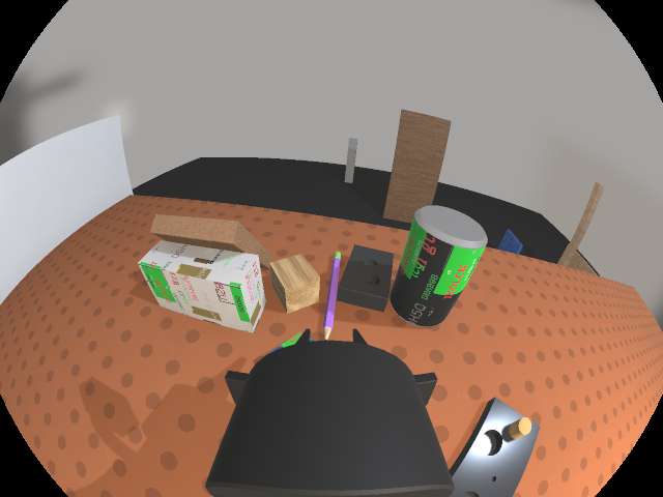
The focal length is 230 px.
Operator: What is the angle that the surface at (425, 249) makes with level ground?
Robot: 90 deg
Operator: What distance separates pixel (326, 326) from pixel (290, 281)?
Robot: 5.5 cm
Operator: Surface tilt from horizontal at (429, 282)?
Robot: 90 deg
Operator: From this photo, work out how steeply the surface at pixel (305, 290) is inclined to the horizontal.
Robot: 90 deg
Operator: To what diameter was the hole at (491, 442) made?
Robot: 2.5 cm
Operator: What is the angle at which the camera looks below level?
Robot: 35 deg
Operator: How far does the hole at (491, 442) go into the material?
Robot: 0.8 cm
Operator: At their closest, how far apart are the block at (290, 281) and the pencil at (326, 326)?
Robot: 0.9 cm
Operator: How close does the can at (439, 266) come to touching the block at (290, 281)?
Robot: 8.0 cm
